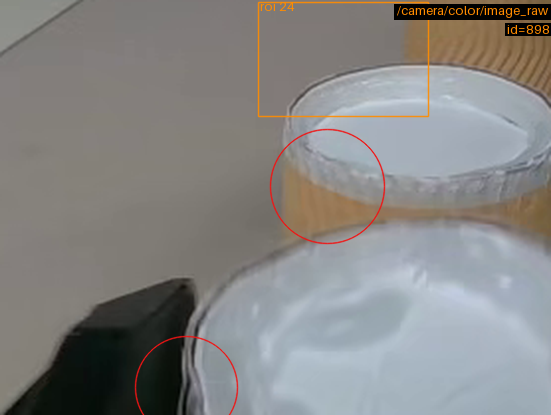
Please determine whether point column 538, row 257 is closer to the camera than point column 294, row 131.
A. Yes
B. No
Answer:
A.
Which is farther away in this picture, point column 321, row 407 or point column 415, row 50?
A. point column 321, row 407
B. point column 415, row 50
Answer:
B.
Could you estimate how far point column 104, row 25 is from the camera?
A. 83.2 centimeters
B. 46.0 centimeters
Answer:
B.
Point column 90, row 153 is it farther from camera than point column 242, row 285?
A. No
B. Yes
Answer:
B.
